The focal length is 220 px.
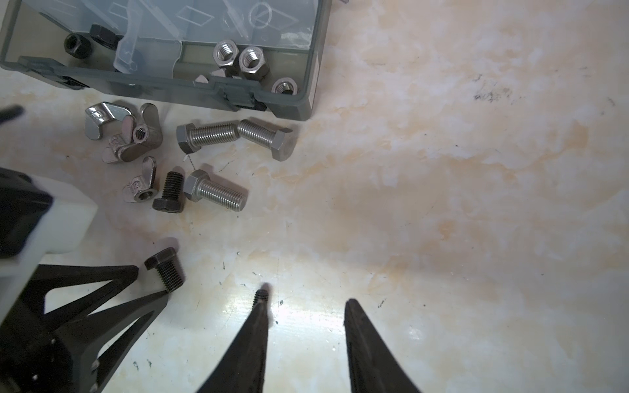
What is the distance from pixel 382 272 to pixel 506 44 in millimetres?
206

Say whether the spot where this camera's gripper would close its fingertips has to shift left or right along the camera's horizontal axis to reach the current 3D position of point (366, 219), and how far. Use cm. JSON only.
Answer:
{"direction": "right", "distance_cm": 4.9}

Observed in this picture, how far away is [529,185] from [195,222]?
284 mm

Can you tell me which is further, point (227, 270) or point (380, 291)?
point (227, 270)

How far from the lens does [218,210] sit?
8.18 inches

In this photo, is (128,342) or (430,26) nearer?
(128,342)

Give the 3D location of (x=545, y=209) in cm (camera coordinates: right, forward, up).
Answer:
(18.1, 16.7, -1.3)

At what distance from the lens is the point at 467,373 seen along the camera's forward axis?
0.163 meters

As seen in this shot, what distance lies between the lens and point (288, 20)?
0.555 ft

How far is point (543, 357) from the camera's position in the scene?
15.8 centimetres

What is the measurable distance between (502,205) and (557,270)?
0.055m

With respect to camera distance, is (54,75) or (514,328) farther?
(54,75)

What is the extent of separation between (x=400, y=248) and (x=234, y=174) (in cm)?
15.9

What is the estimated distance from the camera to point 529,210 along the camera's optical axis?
0.169m

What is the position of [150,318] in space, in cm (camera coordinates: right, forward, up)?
(-13.2, 18.4, -9.9)

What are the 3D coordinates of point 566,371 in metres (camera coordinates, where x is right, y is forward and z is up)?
(0.182, 0.155, -0.118)

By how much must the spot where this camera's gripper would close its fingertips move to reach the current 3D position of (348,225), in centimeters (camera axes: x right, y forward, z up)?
(3.3, 9.3, 2.3)

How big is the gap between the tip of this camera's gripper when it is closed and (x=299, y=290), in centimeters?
9.8

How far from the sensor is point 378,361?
0.063 meters

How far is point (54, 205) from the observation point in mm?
107

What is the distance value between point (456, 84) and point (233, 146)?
0.204 meters

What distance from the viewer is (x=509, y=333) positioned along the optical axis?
16.2 centimetres

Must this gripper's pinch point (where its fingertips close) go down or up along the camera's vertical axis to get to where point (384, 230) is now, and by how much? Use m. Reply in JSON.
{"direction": "up", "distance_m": 0.020}

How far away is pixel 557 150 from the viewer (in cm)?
17.0

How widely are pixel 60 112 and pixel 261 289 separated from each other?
301mm
